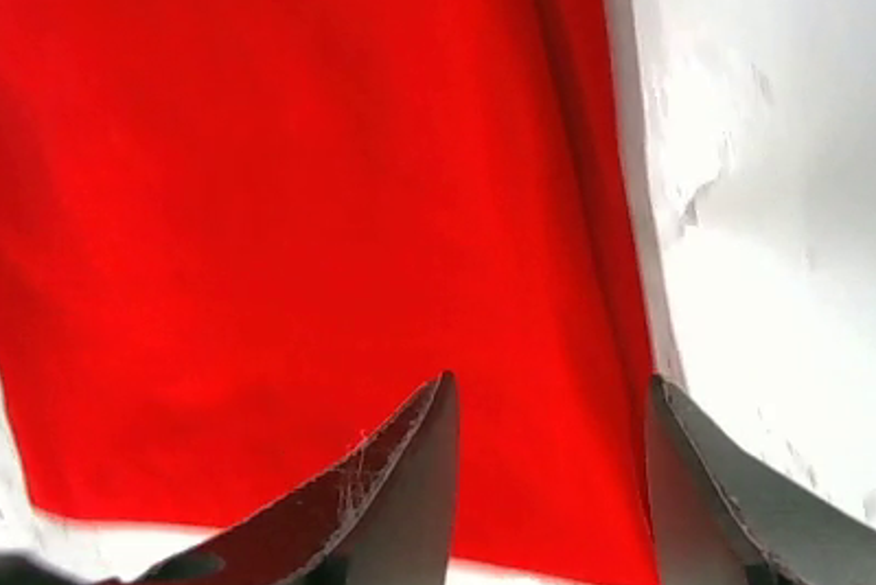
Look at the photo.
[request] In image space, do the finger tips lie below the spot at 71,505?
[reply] No.
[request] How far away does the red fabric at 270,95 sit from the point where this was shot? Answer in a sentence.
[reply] The z-distance from the camera to the red fabric at 270,95 is 220 mm.
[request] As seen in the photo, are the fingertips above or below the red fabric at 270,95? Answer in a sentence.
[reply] In the photo, the fingertips are below the red fabric at 270,95.
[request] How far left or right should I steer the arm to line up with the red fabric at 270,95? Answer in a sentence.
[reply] Relative to the jaws, the side-to-side position of the red fabric at 270,95 is 72 mm to the left.
